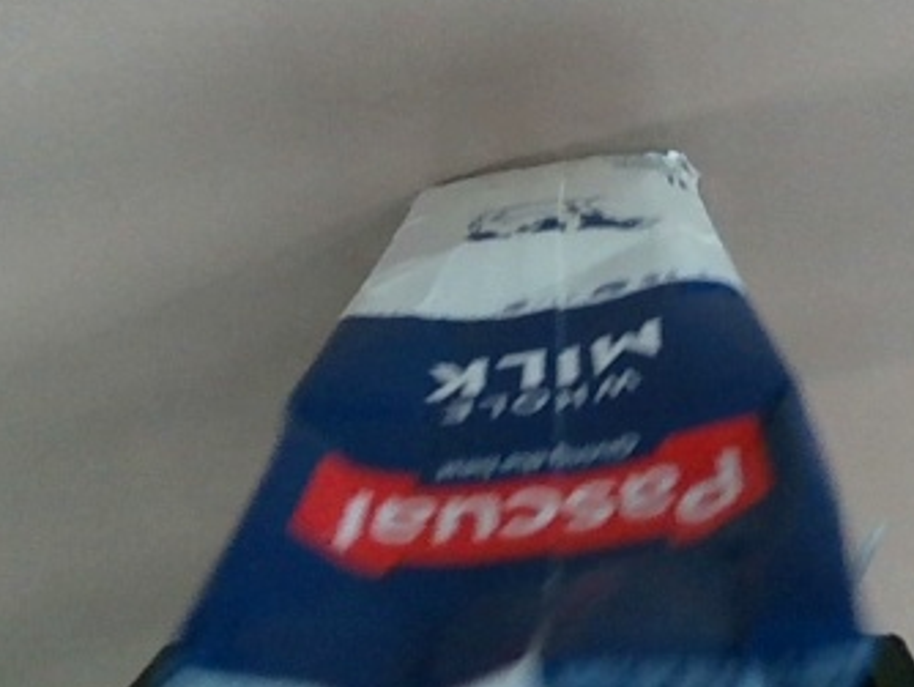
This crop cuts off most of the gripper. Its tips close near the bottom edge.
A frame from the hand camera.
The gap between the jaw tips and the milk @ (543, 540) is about 6.1 cm.
